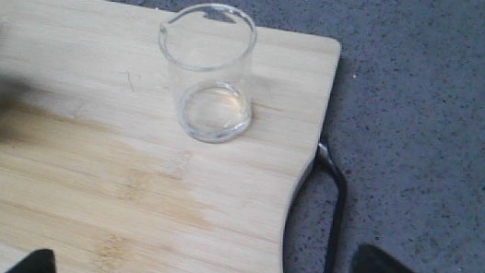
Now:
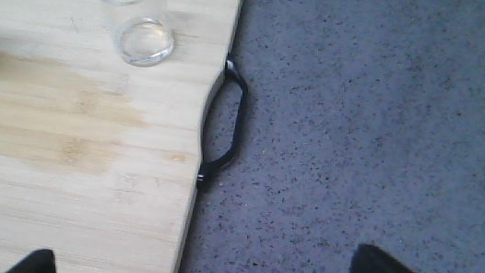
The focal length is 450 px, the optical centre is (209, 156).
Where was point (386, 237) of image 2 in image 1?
out of view
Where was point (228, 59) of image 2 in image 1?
[320, 143]
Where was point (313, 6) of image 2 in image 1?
[428, 81]
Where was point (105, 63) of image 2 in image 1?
[163, 134]
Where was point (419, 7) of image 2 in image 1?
out of view
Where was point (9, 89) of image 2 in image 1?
[41, 156]
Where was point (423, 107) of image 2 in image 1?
out of view
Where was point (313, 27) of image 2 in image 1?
[428, 108]
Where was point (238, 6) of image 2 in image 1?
[334, 75]
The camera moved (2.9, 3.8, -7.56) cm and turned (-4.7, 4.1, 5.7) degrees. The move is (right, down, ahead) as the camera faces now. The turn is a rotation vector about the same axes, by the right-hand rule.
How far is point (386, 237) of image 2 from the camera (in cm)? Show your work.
In image 1: out of view, so can't triangulate
Estimated depth ≈ 27.3 cm
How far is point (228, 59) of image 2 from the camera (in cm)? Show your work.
In image 1: (320, 143)
Lens distortion: small
With the camera's turn undone = (320, 143) rotated by (4.7, -4.1, -5.7) degrees = (283, 97)
Shift in x = 283 - 228 = 55 px
Pixels from centre = 283 - 209 = 74 px
Depth = (focal length * move right - pixels from centre * move ahead) / shift = (450 * 2.9 - 74 * (-7.56)) / 55 = (1305 - (-559.44)) / 55 = 1864.44 / 55 = 33.9 cm
